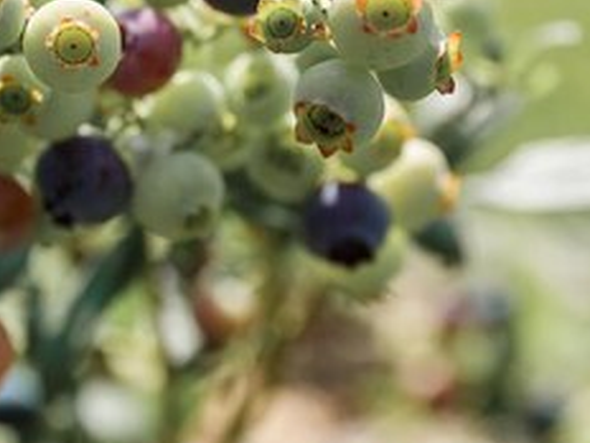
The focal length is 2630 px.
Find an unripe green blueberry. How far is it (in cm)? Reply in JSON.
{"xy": [382, 19], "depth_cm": 30.7}
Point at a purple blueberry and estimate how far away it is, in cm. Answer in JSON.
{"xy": [82, 182], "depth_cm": 35.1}
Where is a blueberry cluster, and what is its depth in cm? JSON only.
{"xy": [204, 70], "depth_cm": 36.2}
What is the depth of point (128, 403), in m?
0.479
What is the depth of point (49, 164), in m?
0.354
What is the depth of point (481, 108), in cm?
40.1
